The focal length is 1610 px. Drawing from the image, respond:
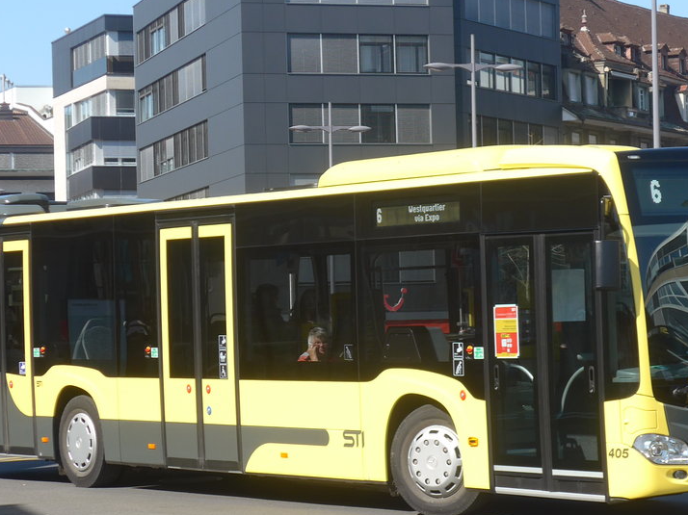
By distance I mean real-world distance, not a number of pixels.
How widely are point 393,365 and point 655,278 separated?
270cm

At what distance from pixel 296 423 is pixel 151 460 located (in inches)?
90.7

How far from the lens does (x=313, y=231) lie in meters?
15.1

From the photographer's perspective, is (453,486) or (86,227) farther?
(86,227)

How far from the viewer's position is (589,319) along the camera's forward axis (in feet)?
41.9

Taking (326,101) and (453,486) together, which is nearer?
(453,486)

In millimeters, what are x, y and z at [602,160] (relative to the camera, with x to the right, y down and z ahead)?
(2062, -776, 12834)

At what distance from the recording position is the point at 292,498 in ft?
54.1

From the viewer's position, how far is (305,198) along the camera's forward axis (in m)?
15.1

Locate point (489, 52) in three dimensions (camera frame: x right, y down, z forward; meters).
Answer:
(6.17, -8.66, 68.24)

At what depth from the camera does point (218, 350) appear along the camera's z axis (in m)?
16.1

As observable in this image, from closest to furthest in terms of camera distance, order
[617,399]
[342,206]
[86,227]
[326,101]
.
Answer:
[617,399] < [342,206] < [86,227] < [326,101]

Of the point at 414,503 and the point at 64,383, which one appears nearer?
the point at 414,503

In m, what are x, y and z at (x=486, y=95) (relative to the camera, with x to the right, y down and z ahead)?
(5.97, -6.80, 67.82)

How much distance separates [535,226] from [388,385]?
6.77ft

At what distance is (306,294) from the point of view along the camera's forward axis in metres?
15.1

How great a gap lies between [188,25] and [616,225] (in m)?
58.0

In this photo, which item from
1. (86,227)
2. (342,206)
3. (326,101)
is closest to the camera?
(342,206)

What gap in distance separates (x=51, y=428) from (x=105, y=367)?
1329 millimetres

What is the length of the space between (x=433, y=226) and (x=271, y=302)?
85.5 inches

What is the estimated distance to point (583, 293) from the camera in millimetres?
12847

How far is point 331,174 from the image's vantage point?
15.3 metres

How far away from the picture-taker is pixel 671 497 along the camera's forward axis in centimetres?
1587
